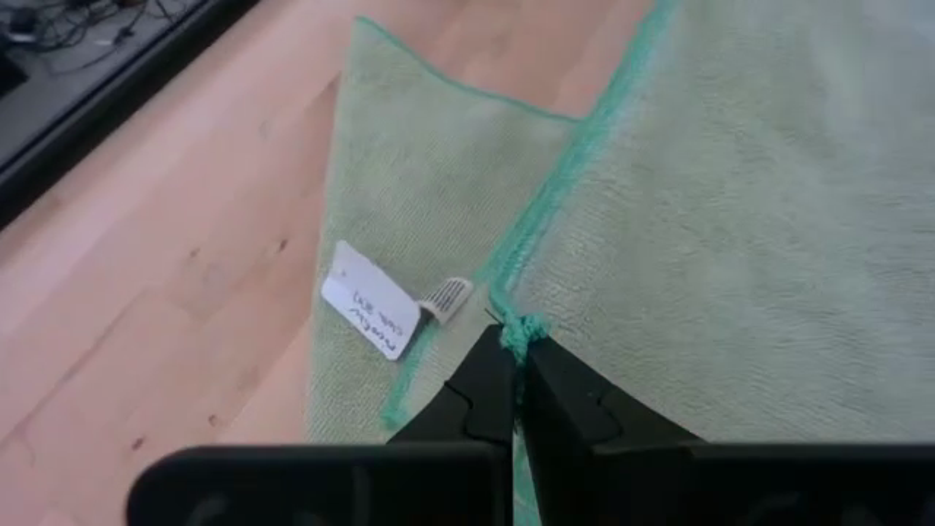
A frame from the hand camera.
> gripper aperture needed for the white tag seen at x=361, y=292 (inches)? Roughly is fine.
About 1 inch, judging by the image.
